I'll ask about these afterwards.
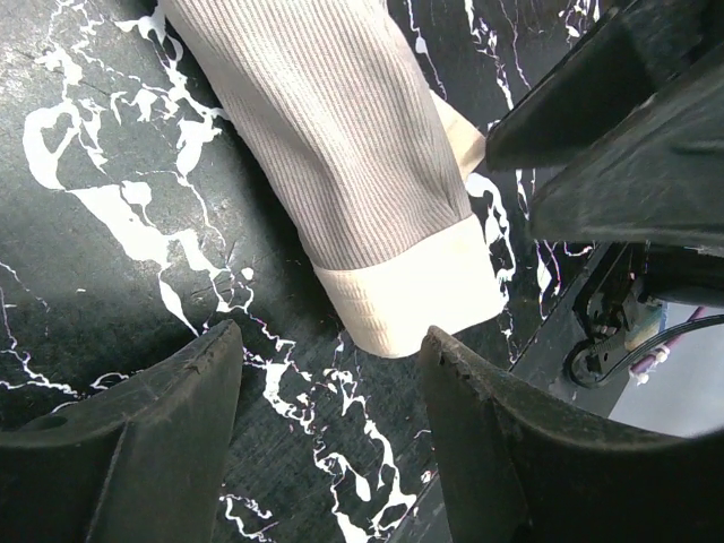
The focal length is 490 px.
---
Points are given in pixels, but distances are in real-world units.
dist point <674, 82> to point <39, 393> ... 17.3cm
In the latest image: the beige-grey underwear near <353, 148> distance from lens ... 14.1cm
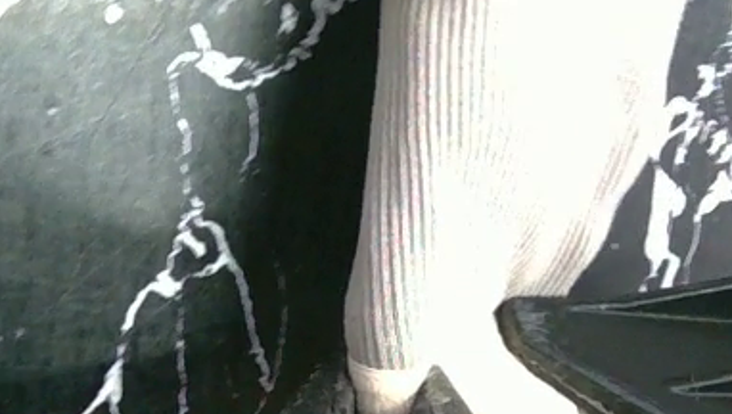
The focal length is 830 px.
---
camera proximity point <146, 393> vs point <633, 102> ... point <146, 393>
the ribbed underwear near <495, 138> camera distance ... 14.4cm
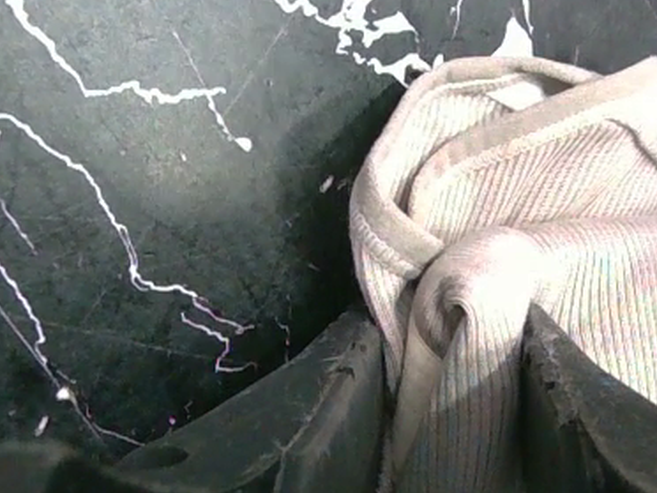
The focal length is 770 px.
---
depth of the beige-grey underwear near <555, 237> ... 13.8cm
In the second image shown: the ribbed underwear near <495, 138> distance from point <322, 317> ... 5.1cm
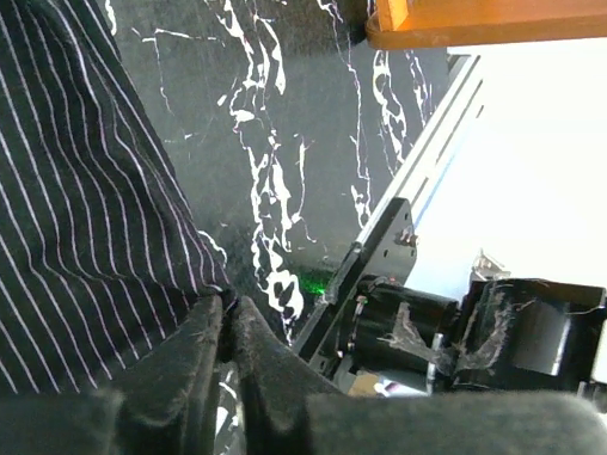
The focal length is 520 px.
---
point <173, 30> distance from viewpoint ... 18.9cm
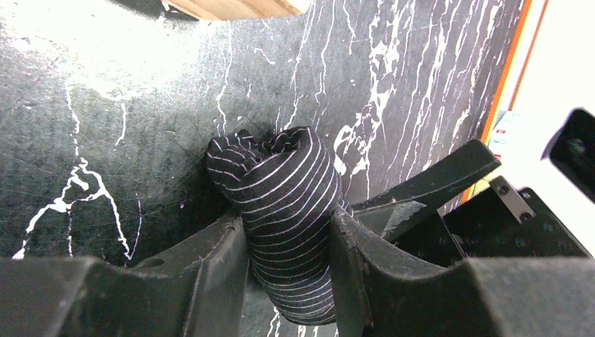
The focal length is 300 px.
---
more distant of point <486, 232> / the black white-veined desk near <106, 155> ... point <486, 232>
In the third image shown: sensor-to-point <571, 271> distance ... 13.8cm
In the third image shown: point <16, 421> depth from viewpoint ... 12.3cm
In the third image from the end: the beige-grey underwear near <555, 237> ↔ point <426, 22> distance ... 4.8cm
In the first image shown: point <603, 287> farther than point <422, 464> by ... 10.6cm
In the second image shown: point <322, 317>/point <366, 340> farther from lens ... point <322, 317>
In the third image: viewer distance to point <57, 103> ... 11.6cm
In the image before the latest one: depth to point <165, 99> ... 19.0cm
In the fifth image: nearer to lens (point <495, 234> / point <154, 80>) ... point <154, 80>
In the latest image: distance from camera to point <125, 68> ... 9.5cm
